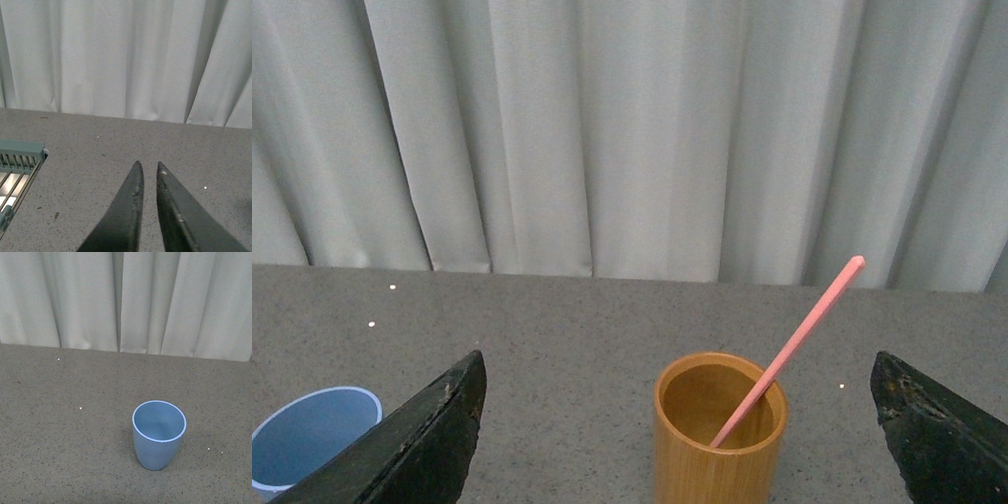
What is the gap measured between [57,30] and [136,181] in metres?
0.568

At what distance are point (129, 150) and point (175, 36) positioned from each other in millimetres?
309

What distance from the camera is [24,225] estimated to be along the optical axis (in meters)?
0.356

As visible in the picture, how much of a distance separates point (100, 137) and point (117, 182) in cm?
16.7

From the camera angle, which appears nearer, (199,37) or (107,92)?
(199,37)

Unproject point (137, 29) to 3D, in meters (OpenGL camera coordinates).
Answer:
(0.030, 0.245, -0.535)

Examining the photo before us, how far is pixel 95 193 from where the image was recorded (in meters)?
0.422

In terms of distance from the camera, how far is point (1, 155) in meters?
0.496

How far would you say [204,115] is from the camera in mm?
647

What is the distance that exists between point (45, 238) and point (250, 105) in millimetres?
618

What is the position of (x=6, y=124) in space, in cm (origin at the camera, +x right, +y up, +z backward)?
(-34.5, 0.5, -60.0)

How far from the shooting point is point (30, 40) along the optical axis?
21.85 inches

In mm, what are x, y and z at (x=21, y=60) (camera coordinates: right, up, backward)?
(-291, 183, -581)

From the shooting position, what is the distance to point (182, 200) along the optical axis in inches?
2.82

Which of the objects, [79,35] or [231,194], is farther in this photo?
[79,35]

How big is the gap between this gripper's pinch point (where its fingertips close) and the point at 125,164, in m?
0.400

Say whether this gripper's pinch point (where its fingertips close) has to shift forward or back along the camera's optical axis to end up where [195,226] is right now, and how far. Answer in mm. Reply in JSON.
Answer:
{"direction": "back", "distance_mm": 40}

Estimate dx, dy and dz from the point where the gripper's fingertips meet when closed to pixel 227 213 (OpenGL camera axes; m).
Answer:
(0.190, -0.149, -0.301)

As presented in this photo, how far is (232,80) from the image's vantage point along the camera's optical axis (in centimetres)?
59.1

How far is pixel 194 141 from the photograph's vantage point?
1.942 ft

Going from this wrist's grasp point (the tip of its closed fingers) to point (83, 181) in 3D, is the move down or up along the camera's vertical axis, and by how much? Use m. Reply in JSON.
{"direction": "down", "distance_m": 0.095}

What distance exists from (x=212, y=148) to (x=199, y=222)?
555 mm

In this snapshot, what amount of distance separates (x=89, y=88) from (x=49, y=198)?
335 mm

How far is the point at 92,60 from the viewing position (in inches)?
22.68

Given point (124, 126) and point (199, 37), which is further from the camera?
point (124, 126)
